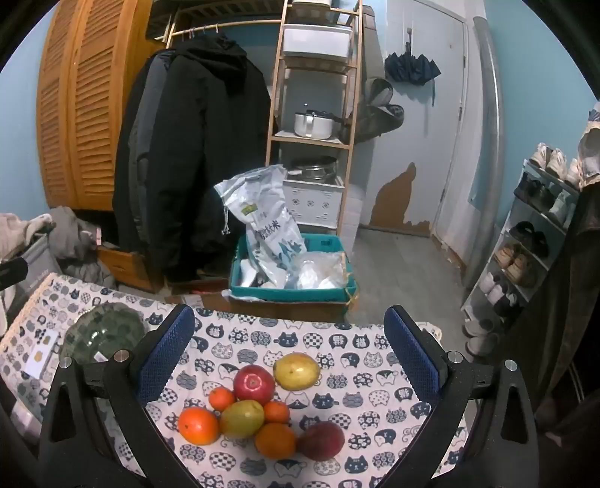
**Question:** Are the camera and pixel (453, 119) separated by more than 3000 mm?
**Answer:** No.

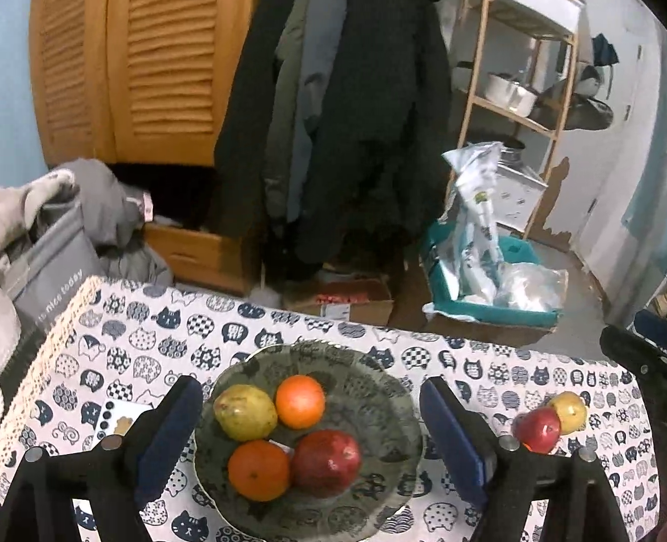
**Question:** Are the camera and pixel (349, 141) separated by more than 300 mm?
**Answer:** Yes.

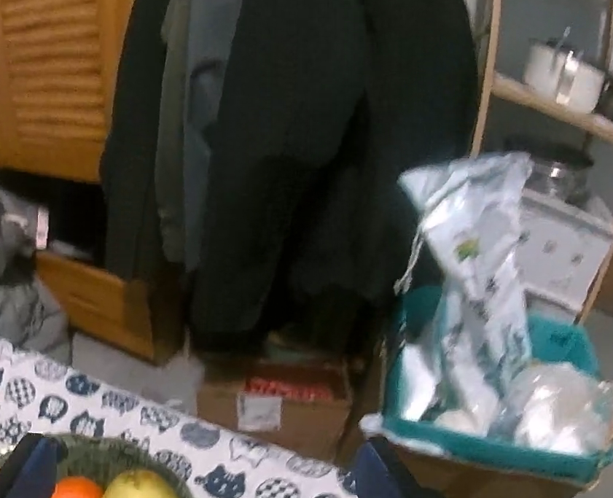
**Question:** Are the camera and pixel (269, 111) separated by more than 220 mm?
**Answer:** Yes.

